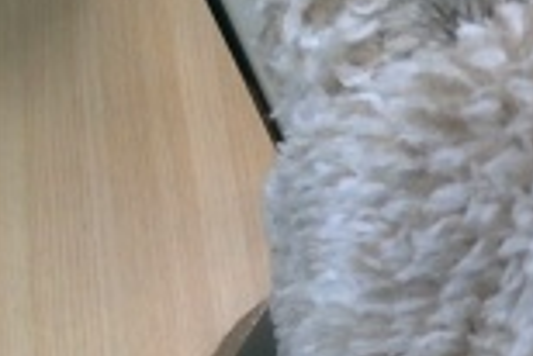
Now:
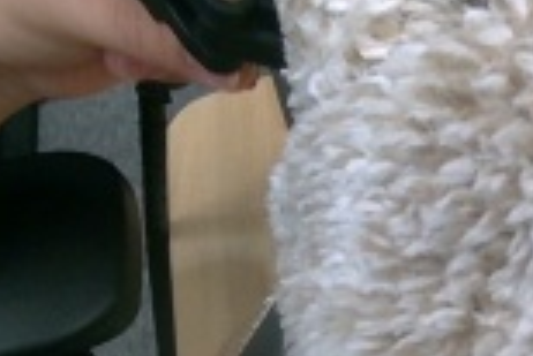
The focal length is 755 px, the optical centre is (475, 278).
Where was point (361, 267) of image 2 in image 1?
moved
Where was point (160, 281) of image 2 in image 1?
out of view
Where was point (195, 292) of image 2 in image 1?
out of view
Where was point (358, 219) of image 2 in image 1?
moved
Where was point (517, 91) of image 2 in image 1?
moved
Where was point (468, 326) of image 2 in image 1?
moved
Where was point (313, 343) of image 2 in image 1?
moved
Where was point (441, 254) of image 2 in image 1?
moved
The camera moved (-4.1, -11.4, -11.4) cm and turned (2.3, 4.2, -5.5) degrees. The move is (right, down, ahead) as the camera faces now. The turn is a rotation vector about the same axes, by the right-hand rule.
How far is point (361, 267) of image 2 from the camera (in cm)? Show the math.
Same point in image 1: it moved, so can't triangulate
Depth ≈ 6.8 cm
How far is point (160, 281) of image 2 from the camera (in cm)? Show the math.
Same point in image 1: out of view, so can't triangulate
Depth ≈ 36.3 cm
